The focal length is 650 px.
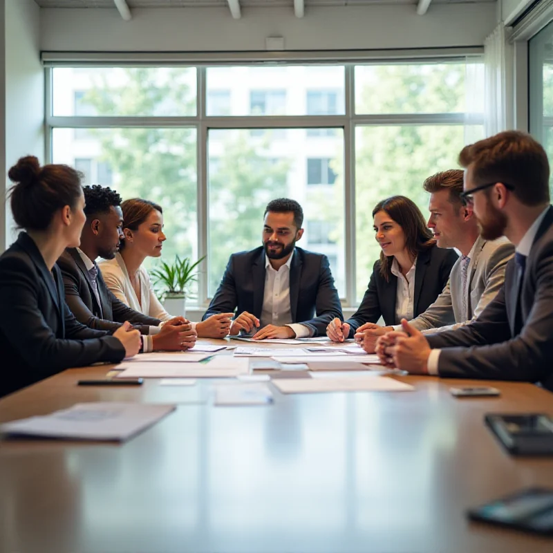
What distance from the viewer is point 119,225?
313cm

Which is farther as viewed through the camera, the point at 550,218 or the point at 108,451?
the point at 550,218

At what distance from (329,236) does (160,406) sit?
5.06m

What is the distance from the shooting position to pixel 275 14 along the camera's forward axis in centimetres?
597

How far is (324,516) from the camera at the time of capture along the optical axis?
30.8 inches

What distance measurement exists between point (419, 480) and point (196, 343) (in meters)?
1.99

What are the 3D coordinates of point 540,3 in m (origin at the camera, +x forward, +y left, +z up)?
(4.86, -1.97, 2.05)

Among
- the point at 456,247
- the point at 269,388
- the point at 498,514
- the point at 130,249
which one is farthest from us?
the point at 130,249

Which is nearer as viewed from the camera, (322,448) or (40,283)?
(322,448)

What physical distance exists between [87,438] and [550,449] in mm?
737

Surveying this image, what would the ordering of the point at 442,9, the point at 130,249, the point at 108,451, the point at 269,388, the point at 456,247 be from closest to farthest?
the point at 108,451 → the point at 269,388 → the point at 456,247 → the point at 130,249 → the point at 442,9

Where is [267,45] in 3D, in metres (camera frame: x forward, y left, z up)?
(5.99, 0.08, 2.13)

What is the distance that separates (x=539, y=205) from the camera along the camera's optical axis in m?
1.95

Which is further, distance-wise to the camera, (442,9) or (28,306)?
(442,9)

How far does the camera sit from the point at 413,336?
190 centimetres

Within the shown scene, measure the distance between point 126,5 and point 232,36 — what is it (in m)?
0.99

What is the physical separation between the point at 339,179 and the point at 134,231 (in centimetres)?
306

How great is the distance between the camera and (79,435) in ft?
3.59

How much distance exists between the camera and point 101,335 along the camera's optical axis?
8.01 feet

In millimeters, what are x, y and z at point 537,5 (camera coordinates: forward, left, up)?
(4926, -1980, 2053)

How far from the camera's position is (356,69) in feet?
20.3

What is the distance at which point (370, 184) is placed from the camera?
20.4 feet
